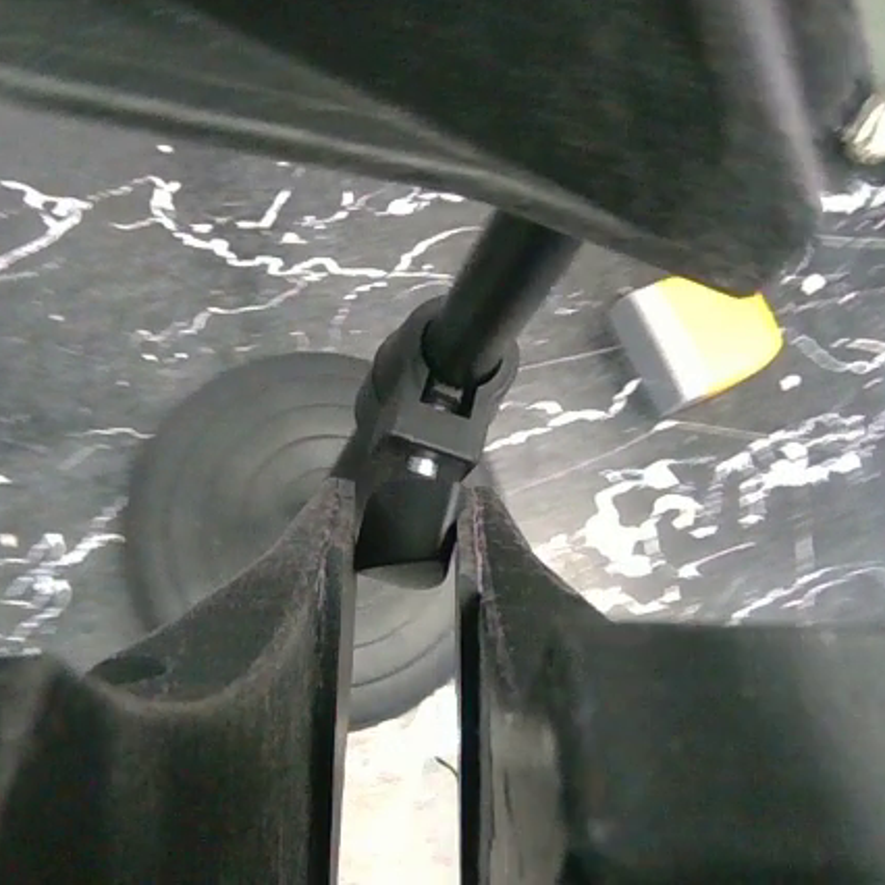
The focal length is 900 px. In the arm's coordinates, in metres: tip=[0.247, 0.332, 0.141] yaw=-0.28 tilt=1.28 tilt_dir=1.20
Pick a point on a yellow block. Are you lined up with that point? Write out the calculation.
Yellow block: pixel (699, 333)
Spot straight below the gripper: (409, 502)
Offset right in the image ~ 0.130 m
Offset up in the image ~ 0.098 m
Image right, in the arm's axes = (cos(yaw), sin(yaw)) = (cos(-0.28), sin(-0.28)) = (0.961, -0.276)
Image up, in the arm's axes = (-sin(yaw), cos(yaw)) = (0.276, 0.961)
Move = offset right * image right + offset up * image up = 0.130 * (0.961, -0.276) + 0.098 * (0.276, 0.961) = (0.152, 0.058) m
Goal = tip + move = (0.247, 0.332) + (0.152, 0.058) = (0.399, 0.390) m
Distance to move = sqrt(0.152**2 + 0.058**2) = 0.163 m
Lined up (within 0.02 m)? 0.163 >= 0.02, so no
